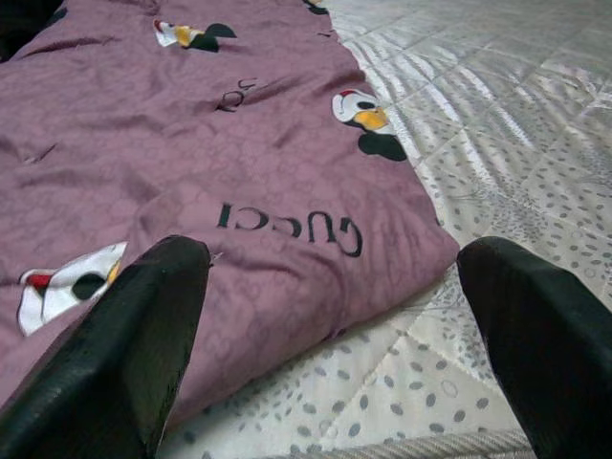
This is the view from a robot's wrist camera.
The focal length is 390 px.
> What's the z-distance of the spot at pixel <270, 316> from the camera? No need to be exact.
21 cm
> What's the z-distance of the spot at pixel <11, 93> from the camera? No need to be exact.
45 cm
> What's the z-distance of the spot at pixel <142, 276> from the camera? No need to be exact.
7 cm
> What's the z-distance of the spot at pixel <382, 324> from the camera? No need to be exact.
27 cm
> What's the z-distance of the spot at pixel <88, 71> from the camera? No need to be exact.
49 cm
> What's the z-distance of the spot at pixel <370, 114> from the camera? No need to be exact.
43 cm
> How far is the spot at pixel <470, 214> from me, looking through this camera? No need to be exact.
36 cm
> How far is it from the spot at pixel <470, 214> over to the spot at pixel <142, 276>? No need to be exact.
34 cm
